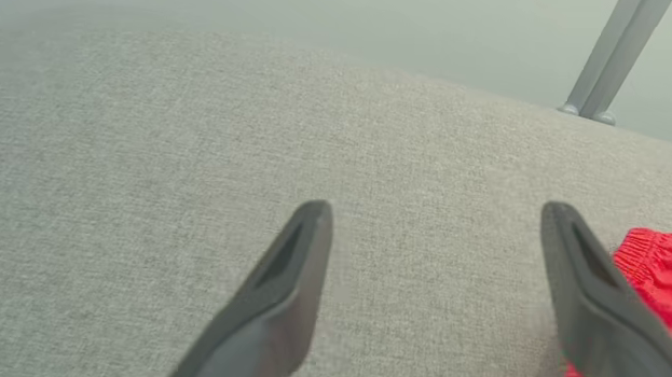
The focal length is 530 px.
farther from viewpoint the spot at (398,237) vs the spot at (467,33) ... The spot at (467,33)
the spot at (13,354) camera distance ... 8.1 inches
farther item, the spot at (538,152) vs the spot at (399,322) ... The spot at (538,152)
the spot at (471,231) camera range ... 11.3 inches
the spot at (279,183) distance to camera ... 11.6 inches
